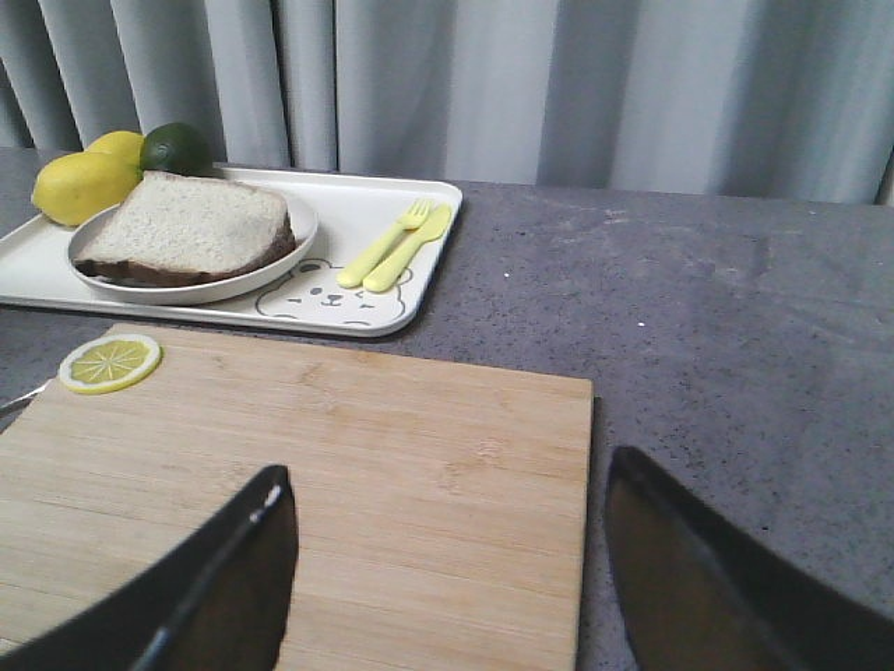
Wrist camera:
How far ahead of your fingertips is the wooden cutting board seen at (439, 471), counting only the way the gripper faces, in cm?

about 20.9 cm

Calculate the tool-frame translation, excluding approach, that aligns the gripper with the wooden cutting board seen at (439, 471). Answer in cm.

left 0.6 cm; down 12.8 cm

